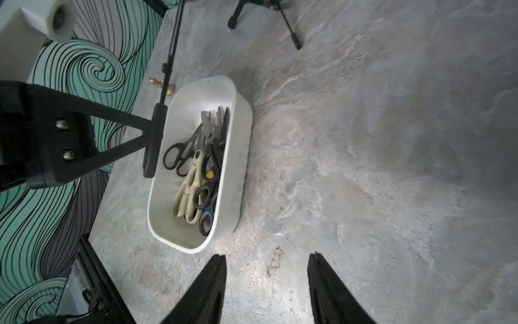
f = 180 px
In the gripper's forward direction, the gap from the tips to the scissors located at <186, 147> measures 25.3cm.
Aiming the tool tip at the white storage box located at <211, 92> without moving forward requires 9.8cm to the left and 4.2cm up.
The lateral offset of the scissors located at <186, 147> from the gripper fingertips is 14.8cm to the left.
The along-axis distance from the fingertips to the white storage box located at <211, 92> works out to 28.4cm.
